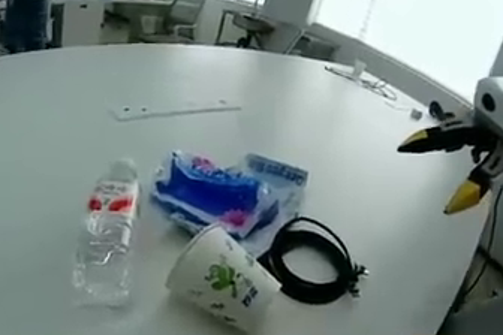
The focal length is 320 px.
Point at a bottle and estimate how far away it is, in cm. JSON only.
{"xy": [102, 259], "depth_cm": 23.9}
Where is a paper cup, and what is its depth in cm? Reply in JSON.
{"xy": [216, 274], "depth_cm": 24.7}
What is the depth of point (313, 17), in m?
2.58
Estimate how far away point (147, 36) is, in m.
2.89
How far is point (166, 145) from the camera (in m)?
0.48
